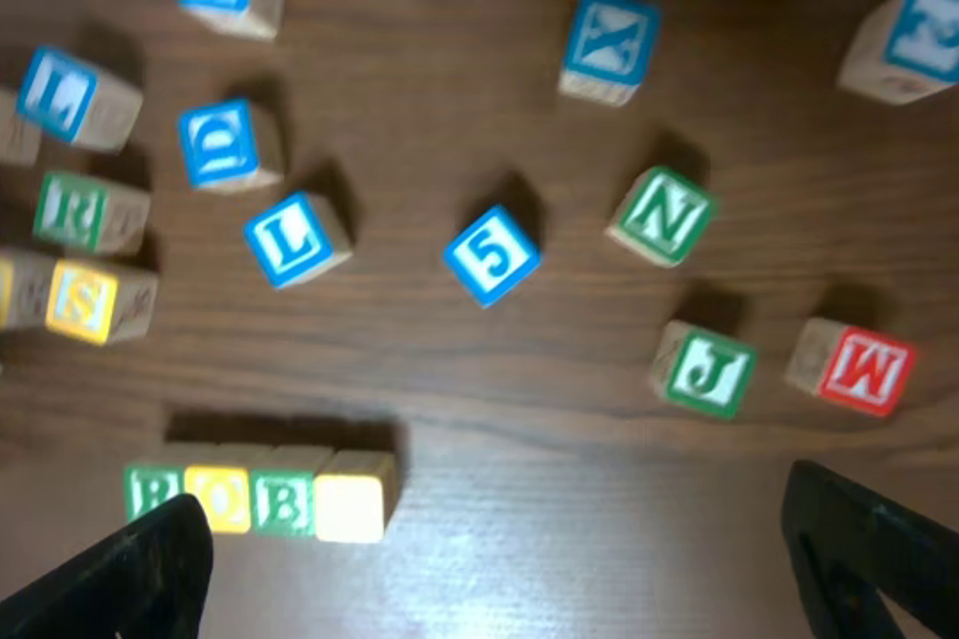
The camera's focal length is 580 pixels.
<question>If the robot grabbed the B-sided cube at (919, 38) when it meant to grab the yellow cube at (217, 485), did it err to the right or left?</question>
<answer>right</answer>
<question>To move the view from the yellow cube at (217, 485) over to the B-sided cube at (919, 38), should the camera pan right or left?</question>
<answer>right</answer>
